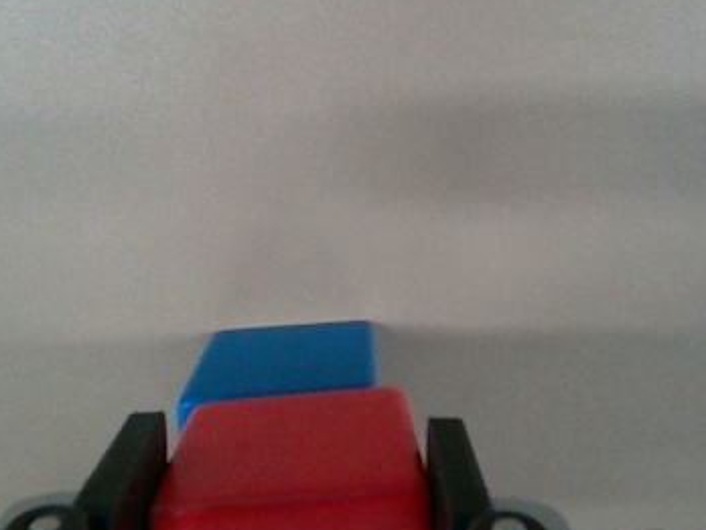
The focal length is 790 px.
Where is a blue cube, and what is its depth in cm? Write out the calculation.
Location: (276, 356)
Edges: (185, 385), (375, 341)
Span in the image = sqrt((375 - 185)^2 + (385 - 341)^2) = 195 px
True span: about 5.4 cm
Distance = focal length * true span / span in the image = 790 * 5.4 / 195 = 21.9 cm
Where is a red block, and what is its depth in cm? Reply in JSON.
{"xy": [295, 524], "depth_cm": 13.5}
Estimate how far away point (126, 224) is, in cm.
23.3
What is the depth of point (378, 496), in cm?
13.6
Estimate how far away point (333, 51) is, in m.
0.225
